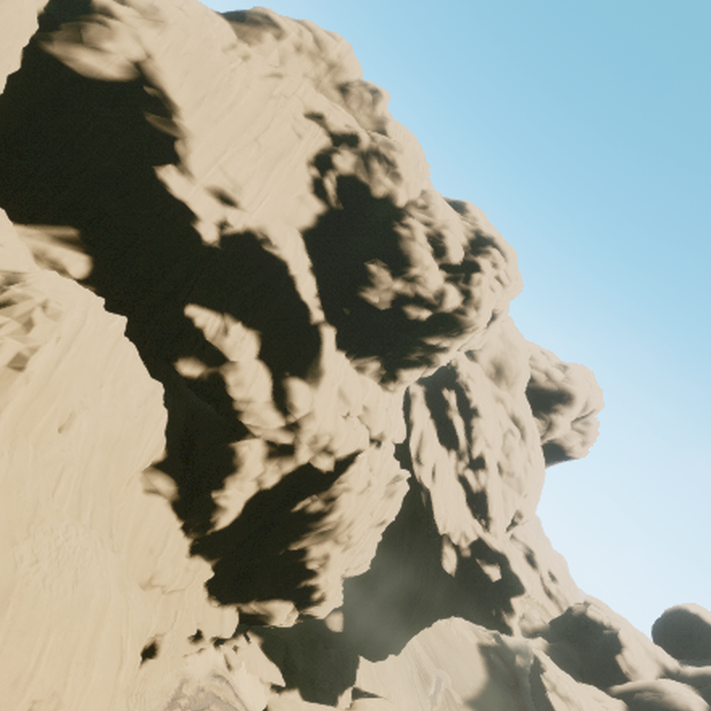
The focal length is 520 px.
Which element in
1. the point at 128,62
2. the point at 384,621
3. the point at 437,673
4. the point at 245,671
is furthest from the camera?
the point at 437,673

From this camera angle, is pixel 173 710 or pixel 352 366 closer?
pixel 173 710

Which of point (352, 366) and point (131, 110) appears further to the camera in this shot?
point (352, 366)

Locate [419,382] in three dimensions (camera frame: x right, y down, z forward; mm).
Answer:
(7940, 2976, 62173)

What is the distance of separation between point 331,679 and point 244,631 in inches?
503

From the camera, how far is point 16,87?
1111 inches

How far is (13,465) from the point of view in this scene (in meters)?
17.6

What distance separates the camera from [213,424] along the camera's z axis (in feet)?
115

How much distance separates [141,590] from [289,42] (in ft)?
130

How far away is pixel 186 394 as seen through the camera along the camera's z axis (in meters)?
36.6

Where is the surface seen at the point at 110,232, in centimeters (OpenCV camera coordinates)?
(-1461, -755, 3165)

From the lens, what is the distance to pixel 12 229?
28570mm

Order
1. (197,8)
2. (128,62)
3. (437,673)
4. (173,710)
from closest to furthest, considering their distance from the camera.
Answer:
1. (128,62)
2. (173,710)
3. (197,8)
4. (437,673)

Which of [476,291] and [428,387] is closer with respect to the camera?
[476,291]

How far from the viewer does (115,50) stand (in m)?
28.1

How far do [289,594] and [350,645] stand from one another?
14093mm

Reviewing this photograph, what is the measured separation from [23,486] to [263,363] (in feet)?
60.1

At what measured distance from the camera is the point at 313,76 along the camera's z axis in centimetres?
4223

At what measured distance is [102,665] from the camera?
16998 millimetres

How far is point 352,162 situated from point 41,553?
110 feet

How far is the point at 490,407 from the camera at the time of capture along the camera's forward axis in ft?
211

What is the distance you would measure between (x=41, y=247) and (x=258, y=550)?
75.8 ft

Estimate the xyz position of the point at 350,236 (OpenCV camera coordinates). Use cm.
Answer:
(-28, -956, 4000)
